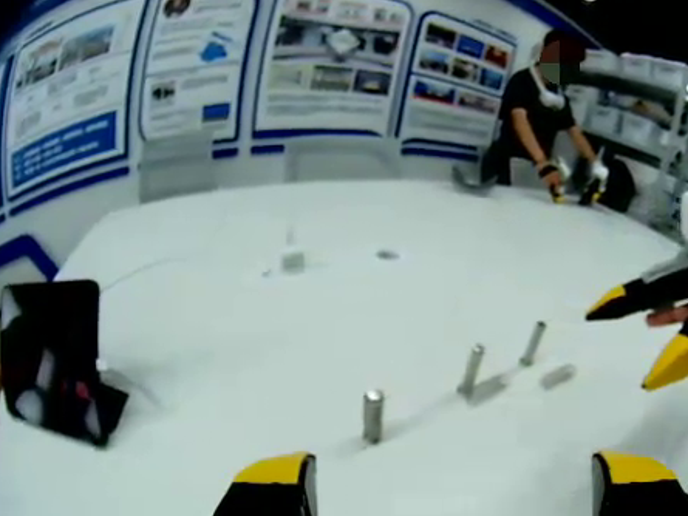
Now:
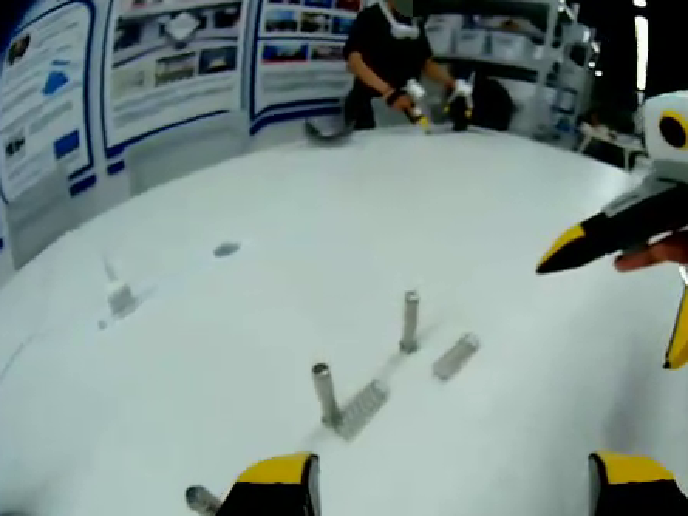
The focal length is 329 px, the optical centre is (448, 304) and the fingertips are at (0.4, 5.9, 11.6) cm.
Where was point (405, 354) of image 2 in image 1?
[523, 366]
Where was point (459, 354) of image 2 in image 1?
[559, 377]
